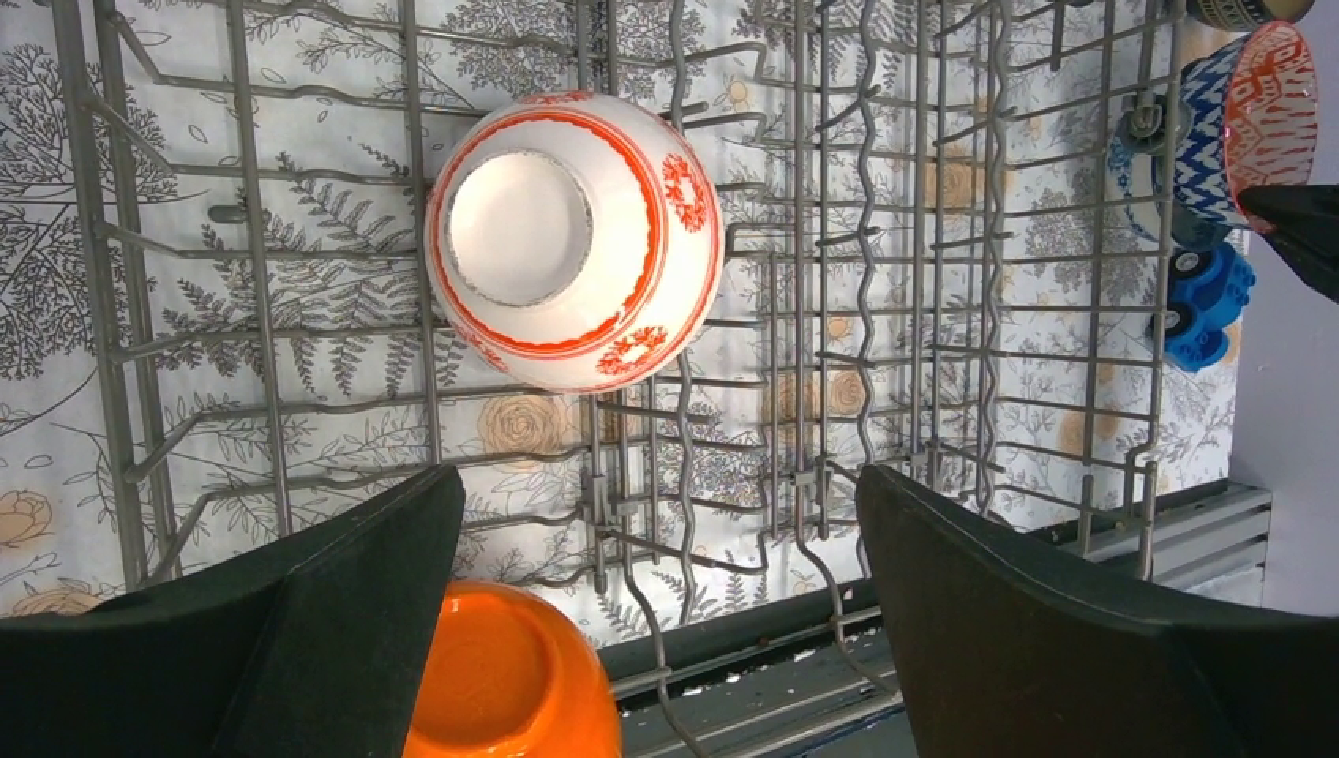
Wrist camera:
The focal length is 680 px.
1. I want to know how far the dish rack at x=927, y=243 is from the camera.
40.3 centimetres
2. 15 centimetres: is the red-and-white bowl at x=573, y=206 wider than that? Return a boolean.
False
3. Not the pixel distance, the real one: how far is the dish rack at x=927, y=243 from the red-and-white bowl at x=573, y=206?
27.2 centimetres
